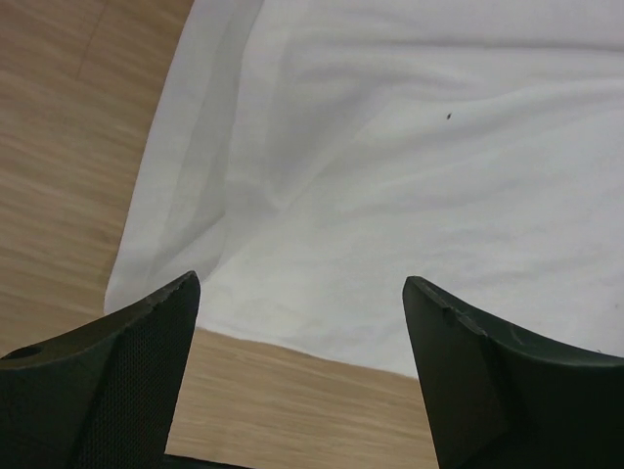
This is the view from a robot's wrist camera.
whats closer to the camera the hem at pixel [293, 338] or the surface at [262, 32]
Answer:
surface at [262, 32]
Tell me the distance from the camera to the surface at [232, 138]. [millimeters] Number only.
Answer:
221
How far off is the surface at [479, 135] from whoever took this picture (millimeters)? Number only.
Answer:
250
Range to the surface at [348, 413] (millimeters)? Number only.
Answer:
309
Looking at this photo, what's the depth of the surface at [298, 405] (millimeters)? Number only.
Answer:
296
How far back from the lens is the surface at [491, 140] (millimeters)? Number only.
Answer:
253
